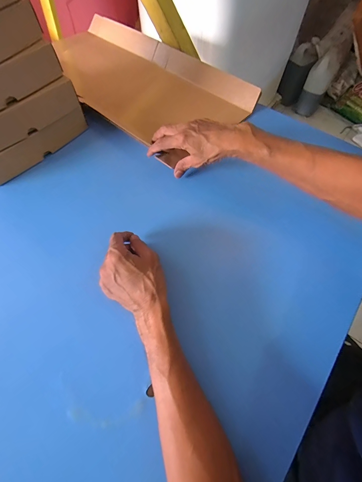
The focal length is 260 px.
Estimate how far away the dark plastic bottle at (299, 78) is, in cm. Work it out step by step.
Opposite edges: (311, 42), (281, 103)
Actual size: about 39.0 cm
Size in pixels = sqrt((311 - 281)^2 + (103 - 42)^2) = 68 px
Distance from the camera = focal length * actual size / size in pixels = 260 * 39.0 / 68 = 149.1 cm
